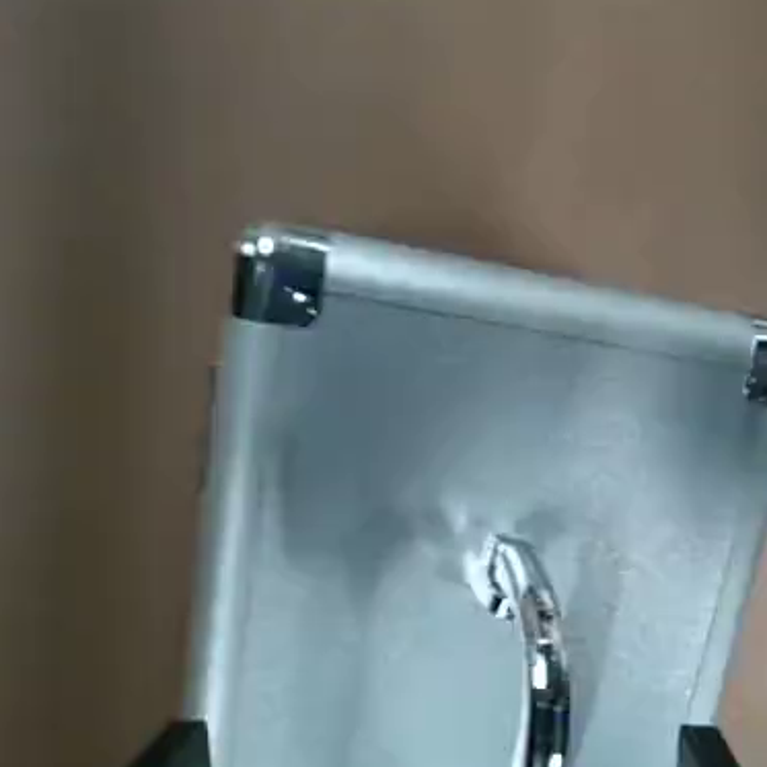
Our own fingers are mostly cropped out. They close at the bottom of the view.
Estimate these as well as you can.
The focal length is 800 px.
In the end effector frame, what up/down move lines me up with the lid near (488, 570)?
up by 2.1 centimeters
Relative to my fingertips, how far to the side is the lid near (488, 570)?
right by 0.7 centimeters
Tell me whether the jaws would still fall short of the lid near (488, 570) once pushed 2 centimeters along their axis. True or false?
true
